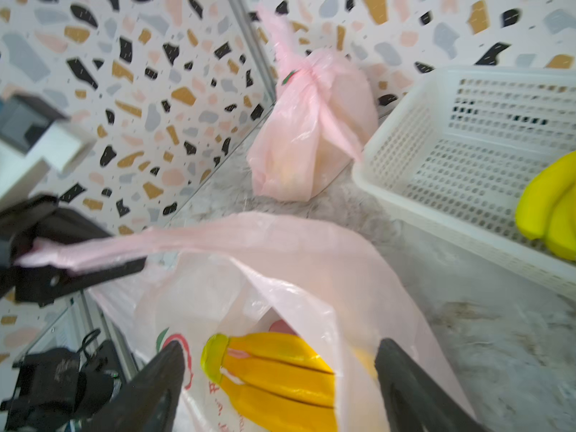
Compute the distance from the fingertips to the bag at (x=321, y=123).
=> The bag at (x=321, y=123) sits 32.5 centimetres from the gripper's fingertips.
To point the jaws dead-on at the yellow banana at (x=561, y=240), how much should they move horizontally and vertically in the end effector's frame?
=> The sideways and vertical offset from the gripper's axis to the yellow banana at (x=561, y=240) is 31.6 centimetres right and 6.0 centimetres down.
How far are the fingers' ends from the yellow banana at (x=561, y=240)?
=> The gap between the jaw tips and the yellow banana at (x=561, y=240) is about 36.6 centimetres.
